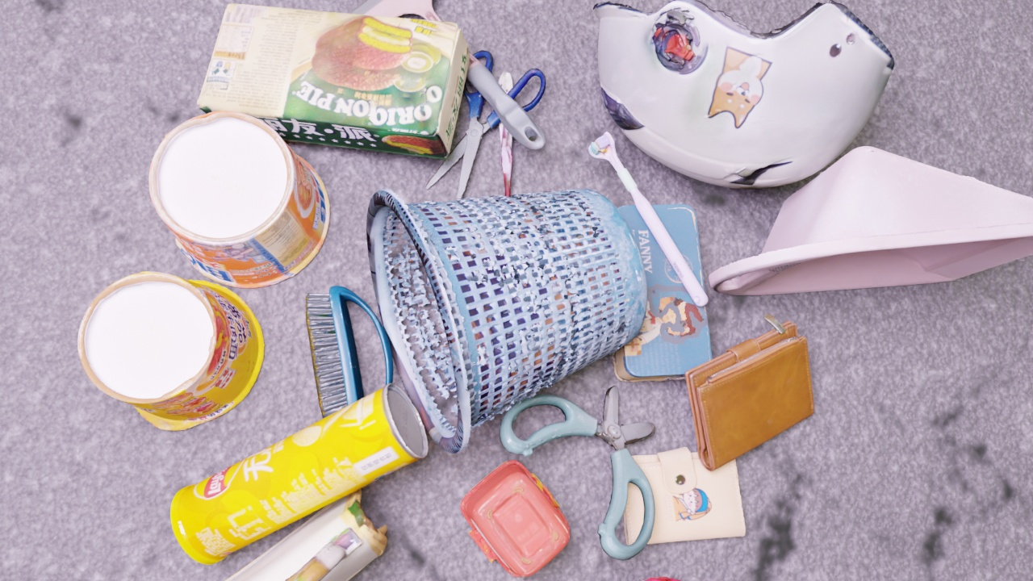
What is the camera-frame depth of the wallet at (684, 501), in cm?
71.0
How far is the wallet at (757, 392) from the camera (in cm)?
70.0
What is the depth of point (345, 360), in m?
0.661
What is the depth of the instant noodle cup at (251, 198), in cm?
68.0
